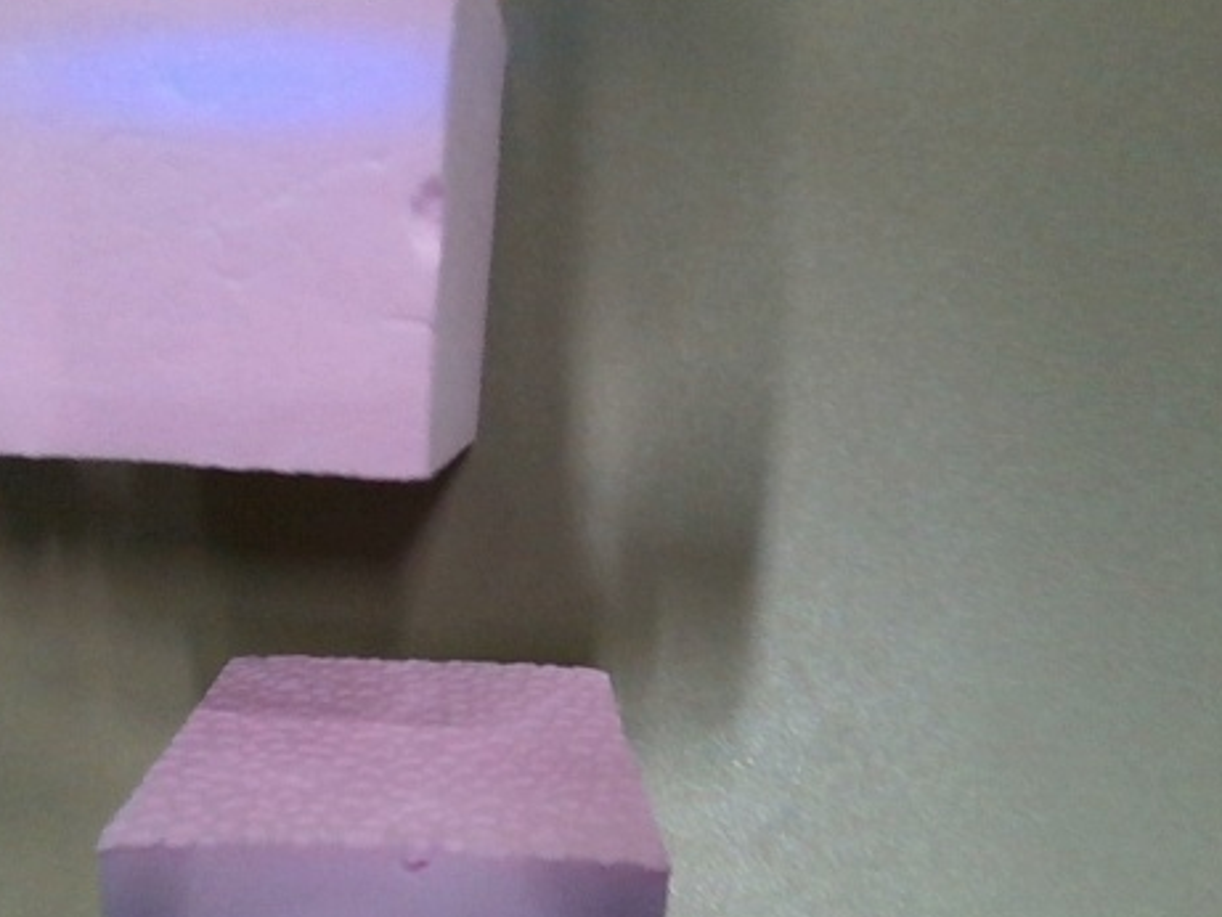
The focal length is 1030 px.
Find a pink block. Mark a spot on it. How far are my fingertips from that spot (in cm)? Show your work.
Where the fingertips would meet: at (410, 889), depth ≈ 16.4 cm
Pink block: at (385, 870), depth ≈ 10.9 cm
Forward = object depth − fingertip depth = 10.9 − 16.4 = -5.5 cm
Right of the fingertips ≈ 0.1 cm
Down from the fingertips ≈ -2.2 cm
Distance = √(forward² + right² + down²) = √((-5.5)² + 0.1² + (-2.2)²) = 5.9 cm
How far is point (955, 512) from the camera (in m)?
0.165
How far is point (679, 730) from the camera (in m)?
0.175
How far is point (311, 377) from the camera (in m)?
0.109
